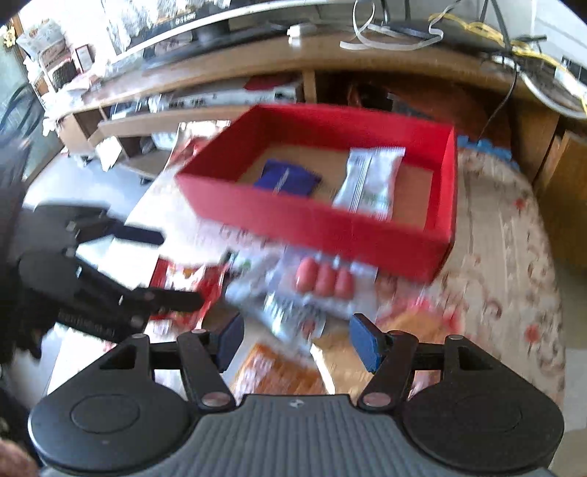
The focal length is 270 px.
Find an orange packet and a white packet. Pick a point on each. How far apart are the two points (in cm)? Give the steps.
Orange packet: at (278, 370), depth: about 20.4 cm
White packet: at (369, 180), depth: about 28.3 cm
Difference in the image plane: about 19.7 cm
Depth difference = 28.3 - 20.4 = 7.9 cm
Total distance = sqrt(difference in the image plane^2 + depth difference^2) = sqrt(19.7^2 + 7.9^2) = 21.2 cm
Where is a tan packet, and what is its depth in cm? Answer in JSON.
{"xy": [337, 362], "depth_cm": 19.9}
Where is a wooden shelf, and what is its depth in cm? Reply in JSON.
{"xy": [227, 88], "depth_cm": 44.3}
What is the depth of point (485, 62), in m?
0.260
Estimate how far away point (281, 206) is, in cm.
23.5
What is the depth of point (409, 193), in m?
0.300
